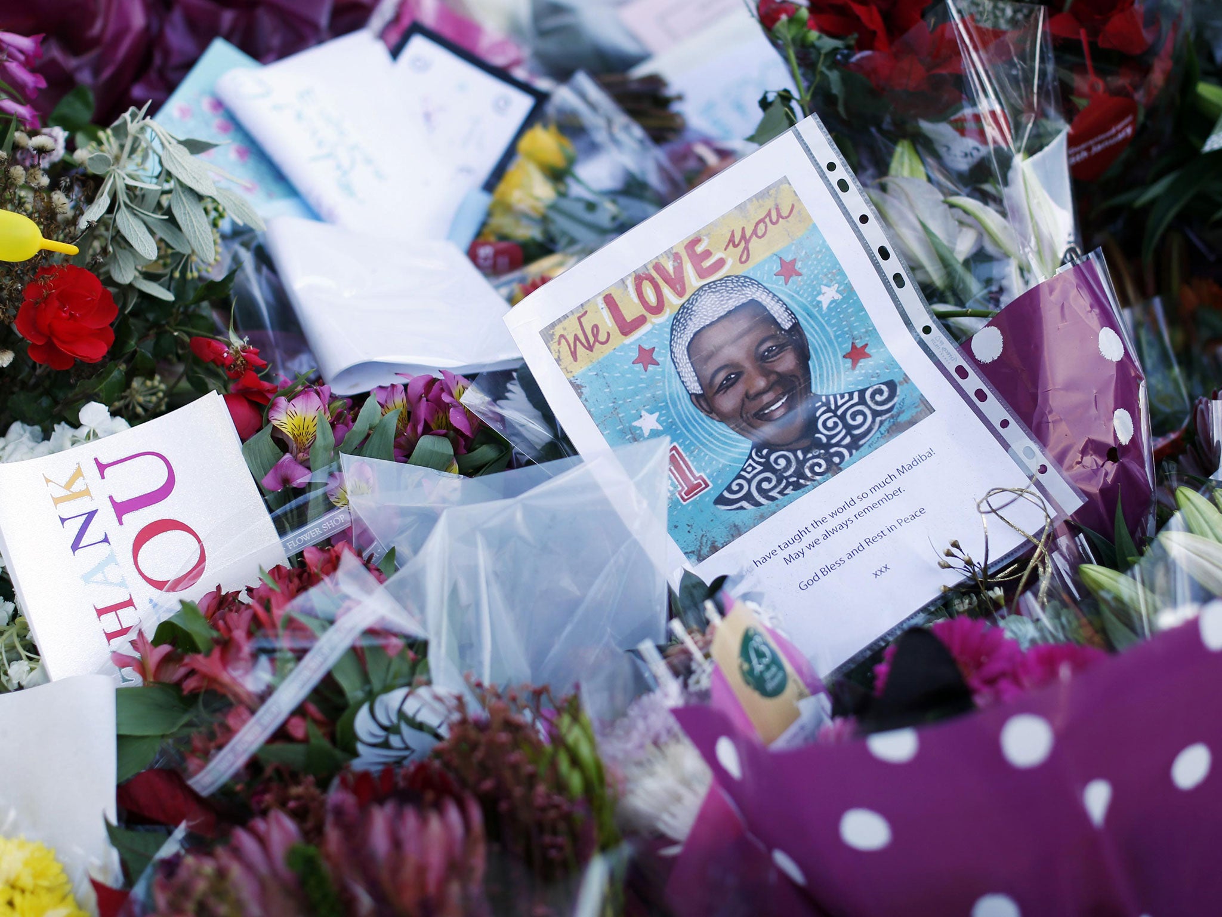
[request] Give me the direct distance from the white greeting card @ (791,396) to the purple polka dot wrapping paper @ (1076,390). Report lengths in centimeters.
[reply] 18 centimetres
[request] Tell me whether the white greeting card @ (791,396) is closer to the camera than the spot at (1187,197).
[reply] Yes
[request] Taking 60 centimetres as the threshold, is the purple polka dot wrapping paper @ (1076,390) beyond it from the camera?
[reply] Yes
[request] In this picture, how far from the camera is the clear plastic wrap @ (525,563) (centimeters)?
[reply] 66 centimetres
[request] Could you tell me how far apart the clear plastic wrap @ (525,563) and the spot at (746,336) really are (centimeters)?
[reply] 21 centimetres
[request] Can you tell how far the spot at (207,417) is from the camera (centimeters)?
[reply] 74 centimetres
[request] Estimate how far the spot at (1187,197) lies from the spot at (207,417) in the physical scene. Report lengths in centimeters.
[reply] 84 centimetres
[request] How far does the camera sit from the spot at (1095,369) (centimeters)?
[reply] 72 centimetres
